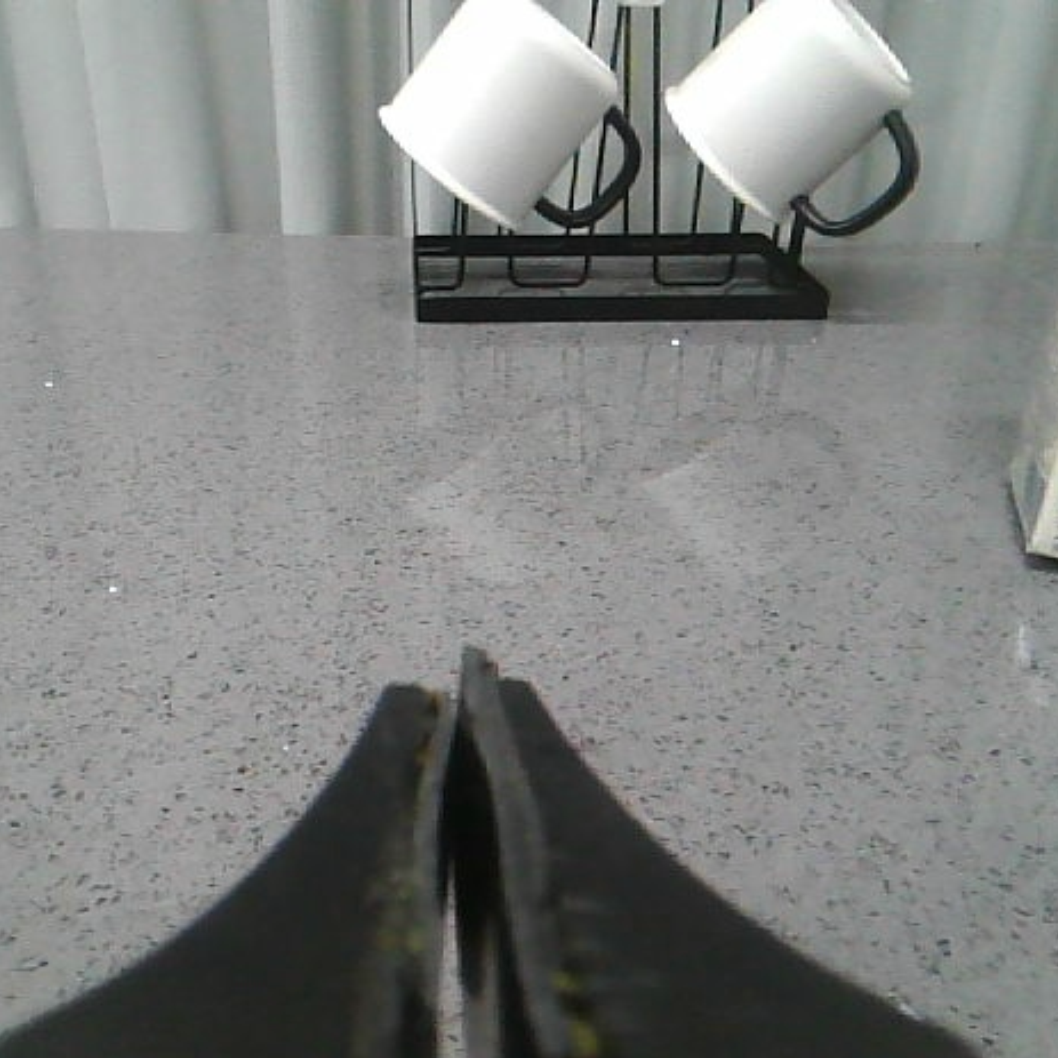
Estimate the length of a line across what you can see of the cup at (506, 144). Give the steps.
Real span ≈ 8.9 cm
Endpoints: (462, 200), (587, 45)
Span in the image = √((587 - 462)² + (200 - 45)²) = 199 px
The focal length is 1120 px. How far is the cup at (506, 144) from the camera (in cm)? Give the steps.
Distance from the camera = focal length · real span / span in the image = 1120 · 8.9 / 199 = 50.1 cm
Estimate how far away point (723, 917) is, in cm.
7.4
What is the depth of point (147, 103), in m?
0.731
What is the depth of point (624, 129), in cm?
56.3
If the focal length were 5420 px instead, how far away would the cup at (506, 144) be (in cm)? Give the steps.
Distance from the camera = focal length · real span / span in the image = 5420 · 8.9 / 199 = 242.4 cm
